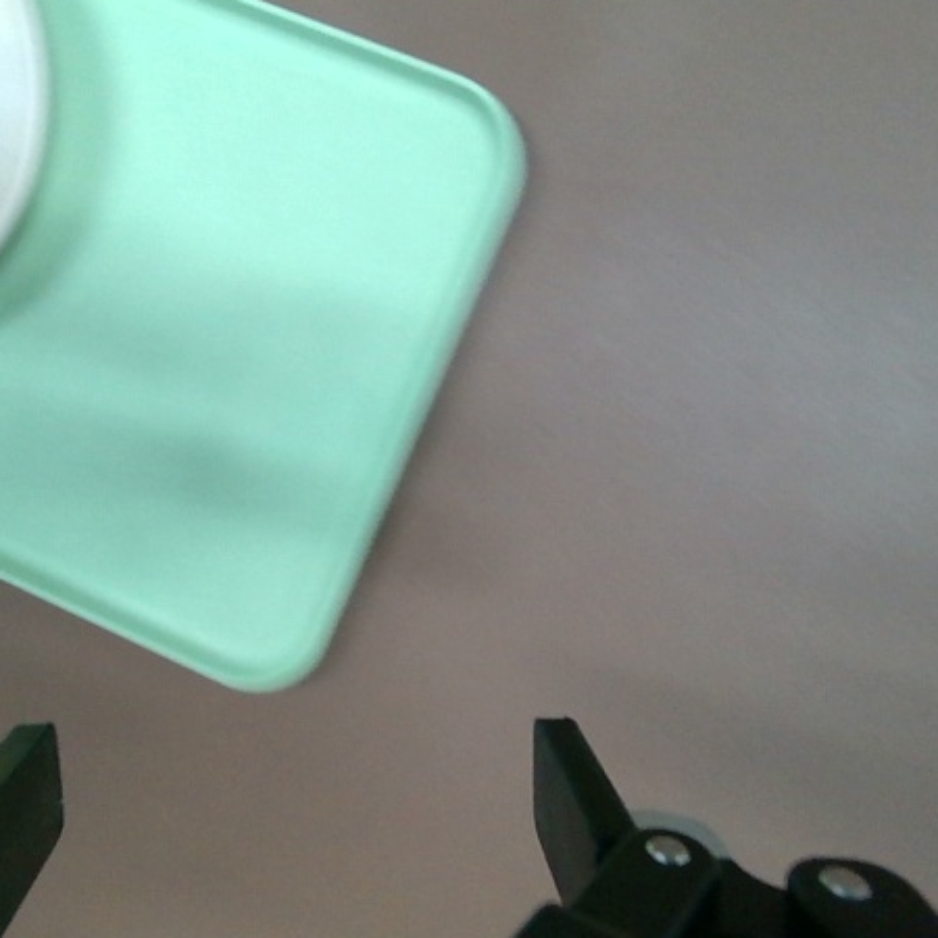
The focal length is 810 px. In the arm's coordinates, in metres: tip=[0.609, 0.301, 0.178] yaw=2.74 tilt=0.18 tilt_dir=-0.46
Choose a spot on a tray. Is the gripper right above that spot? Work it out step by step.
Tray: at (159, 422)
Spot straight below the gripper: (396, 538)
Gap right in the image ≈ -0.101 m
Gap up in the image ≈ 0.049 m
Image right, in the arm's axes = (cos(yaw), sin(yaw)) = (cos(2.74), sin(2.74)) = (-0.920, 0.391)
Image up, in the arm's axes = (-sin(yaw), cos(yaw)) = (-0.391, -0.920)
Move = gap right × image right + gap up × image up = -0.101 × (-0.920, 0.391) + 0.049 × (-0.391, -0.920) = (0.074, -0.085) m
Target = tip + move = (0.609, 0.301) + (0.074, -0.085) = (0.683, 0.216) m
Distance to move = √(0.074² + (-0.085)²) = 0.113 m
Lined up (within 0.02 m)? 0.113 ≥ 0.02, so no
